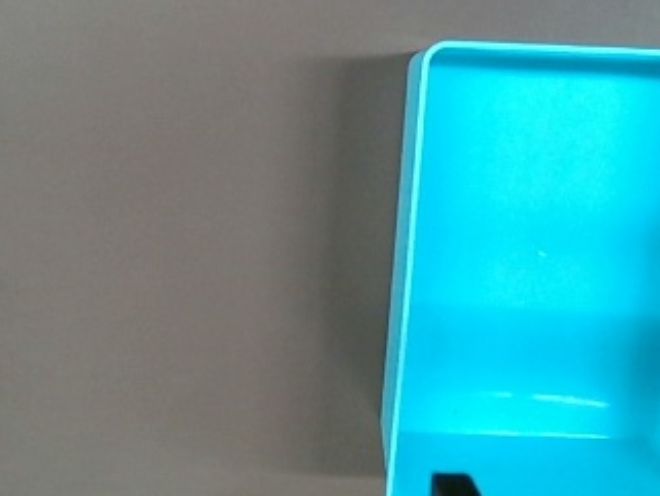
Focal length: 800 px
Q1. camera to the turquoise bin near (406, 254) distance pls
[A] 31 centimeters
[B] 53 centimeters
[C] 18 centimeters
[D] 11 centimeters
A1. [B] 53 centimeters

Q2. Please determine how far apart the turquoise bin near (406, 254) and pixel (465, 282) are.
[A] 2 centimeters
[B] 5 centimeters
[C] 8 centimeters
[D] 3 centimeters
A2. [C] 8 centimeters

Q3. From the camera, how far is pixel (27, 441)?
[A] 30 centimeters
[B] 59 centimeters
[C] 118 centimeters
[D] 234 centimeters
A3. [B] 59 centimeters

